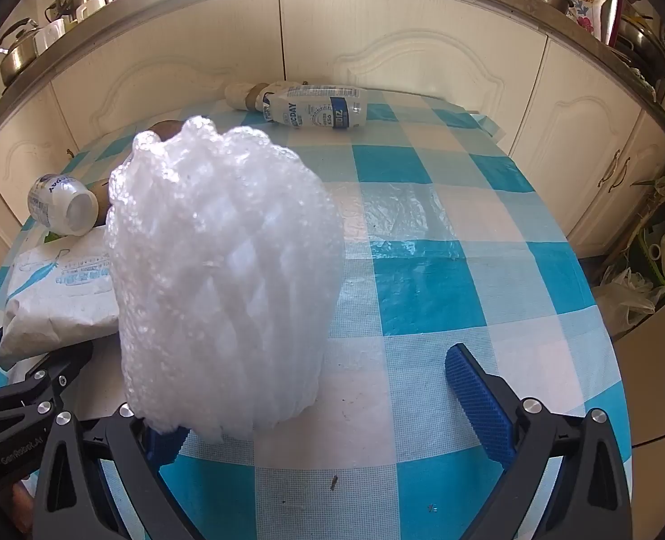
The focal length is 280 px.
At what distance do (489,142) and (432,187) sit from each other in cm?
13.7

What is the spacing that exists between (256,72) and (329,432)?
1.307ft

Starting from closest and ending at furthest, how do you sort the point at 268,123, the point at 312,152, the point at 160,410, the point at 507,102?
1. the point at 160,410
2. the point at 312,152
3. the point at 268,123
4. the point at 507,102

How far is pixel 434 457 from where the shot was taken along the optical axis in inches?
3.47

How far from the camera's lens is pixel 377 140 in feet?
0.746

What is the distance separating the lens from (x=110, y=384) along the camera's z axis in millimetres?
99

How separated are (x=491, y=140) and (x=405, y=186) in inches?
6.45

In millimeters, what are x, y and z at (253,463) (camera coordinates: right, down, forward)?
(-32, 77, 87)

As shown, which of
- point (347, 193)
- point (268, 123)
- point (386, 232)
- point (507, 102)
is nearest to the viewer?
point (386, 232)

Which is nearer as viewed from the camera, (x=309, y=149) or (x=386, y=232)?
(x=386, y=232)

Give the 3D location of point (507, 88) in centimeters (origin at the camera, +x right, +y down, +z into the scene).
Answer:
(28.1, -29.2, 30.5)

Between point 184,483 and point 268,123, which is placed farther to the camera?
point 268,123

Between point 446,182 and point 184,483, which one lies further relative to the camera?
point 446,182

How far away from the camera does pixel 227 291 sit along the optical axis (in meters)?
0.061

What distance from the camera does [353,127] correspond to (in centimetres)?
24.4

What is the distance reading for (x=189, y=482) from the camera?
0.078 m

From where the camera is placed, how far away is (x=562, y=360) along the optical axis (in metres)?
0.108

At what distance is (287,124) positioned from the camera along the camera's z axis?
0.236 meters

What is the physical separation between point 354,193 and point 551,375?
0.543ft

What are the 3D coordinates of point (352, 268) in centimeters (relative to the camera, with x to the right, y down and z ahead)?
(1.0, -0.1, 14.4)

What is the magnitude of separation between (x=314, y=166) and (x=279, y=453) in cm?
18.7

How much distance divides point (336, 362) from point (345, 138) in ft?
0.639

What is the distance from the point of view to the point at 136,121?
0.308 m
